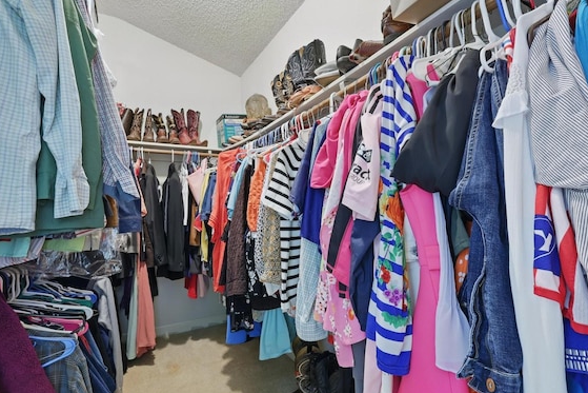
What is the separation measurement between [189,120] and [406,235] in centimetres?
247

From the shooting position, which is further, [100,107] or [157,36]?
[157,36]

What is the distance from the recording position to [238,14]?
86.0 inches

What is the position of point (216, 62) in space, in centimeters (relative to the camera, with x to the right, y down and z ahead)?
(-79, -135, 293)

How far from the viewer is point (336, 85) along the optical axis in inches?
50.2

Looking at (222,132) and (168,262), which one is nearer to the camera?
(168,262)

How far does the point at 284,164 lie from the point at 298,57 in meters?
1.00

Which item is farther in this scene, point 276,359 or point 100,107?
point 276,359

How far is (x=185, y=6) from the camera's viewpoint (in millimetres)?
2204

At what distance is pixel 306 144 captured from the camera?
1132 millimetres

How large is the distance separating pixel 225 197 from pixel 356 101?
1045mm

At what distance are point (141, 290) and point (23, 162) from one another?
2047 mm

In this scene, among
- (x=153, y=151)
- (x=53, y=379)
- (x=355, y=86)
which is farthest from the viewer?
(x=153, y=151)

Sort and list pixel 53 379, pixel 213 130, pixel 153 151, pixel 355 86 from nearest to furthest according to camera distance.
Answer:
pixel 53 379 < pixel 355 86 < pixel 153 151 < pixel 213 130

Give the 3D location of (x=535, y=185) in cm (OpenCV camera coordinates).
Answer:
(40, -2, 49)

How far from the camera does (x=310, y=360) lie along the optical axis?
1.53m

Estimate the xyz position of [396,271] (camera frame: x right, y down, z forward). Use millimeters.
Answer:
(239, 177, 668)

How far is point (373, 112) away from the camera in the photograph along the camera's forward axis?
83 cm

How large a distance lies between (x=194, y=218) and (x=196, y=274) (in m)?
0.48

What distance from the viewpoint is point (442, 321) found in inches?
23.7

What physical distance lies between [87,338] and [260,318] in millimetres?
839

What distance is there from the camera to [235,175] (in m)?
1.65

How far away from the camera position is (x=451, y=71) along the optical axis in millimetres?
674
